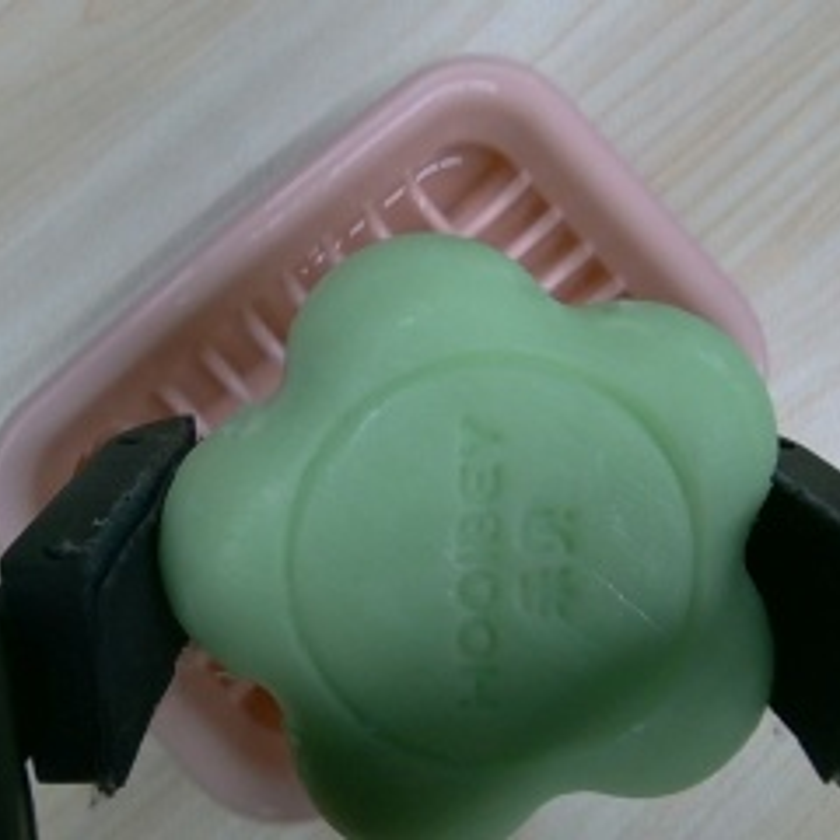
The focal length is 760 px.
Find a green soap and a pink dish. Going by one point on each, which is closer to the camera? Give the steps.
Green soap: pixel (456, 523), depth: about 7.0 cm
Pink dish: pixel (474, 159), depth: about 14.5 cm
Depths: 7.0 < 14.5
Answer: green soap
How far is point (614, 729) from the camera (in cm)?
7.4
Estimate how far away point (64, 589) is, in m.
0.066
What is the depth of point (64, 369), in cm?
12.7
